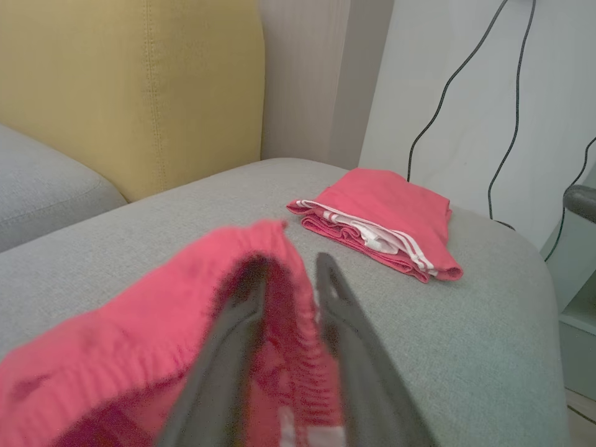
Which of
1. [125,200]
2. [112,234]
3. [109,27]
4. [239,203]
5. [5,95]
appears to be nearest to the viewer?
[112,234]

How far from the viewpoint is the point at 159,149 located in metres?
0.515

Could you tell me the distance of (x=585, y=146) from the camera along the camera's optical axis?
0.635 meters

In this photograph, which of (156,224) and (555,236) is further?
(555,236)

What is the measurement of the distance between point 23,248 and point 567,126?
0.938 metres

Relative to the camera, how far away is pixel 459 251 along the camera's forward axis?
1.204 ft

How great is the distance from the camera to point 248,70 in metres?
0.596

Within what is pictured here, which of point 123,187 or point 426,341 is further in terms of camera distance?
point 123,187

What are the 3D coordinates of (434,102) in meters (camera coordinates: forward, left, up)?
(0.761, -0.335, 0.299)

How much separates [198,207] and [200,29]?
30.7cm

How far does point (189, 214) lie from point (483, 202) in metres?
0.736

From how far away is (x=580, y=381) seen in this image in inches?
25.24

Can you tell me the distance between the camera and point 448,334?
0.250m

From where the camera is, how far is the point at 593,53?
577 millimetres

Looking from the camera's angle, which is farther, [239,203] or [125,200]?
[125,200]

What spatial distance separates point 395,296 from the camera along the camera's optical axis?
276 mm

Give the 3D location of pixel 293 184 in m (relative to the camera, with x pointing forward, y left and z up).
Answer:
(0.470, 0.007, 0.060)

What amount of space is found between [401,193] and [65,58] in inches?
24.04

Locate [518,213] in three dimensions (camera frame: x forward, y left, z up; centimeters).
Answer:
(74.5, -54.0, 2.5)

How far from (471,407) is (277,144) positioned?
2.119 feet

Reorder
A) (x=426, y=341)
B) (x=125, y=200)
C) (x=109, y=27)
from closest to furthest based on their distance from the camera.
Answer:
(x=426, y=341) < (x=109, y=27) < (x=125, y=200)

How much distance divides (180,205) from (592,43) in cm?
80.5

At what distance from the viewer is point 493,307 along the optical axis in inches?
11.49
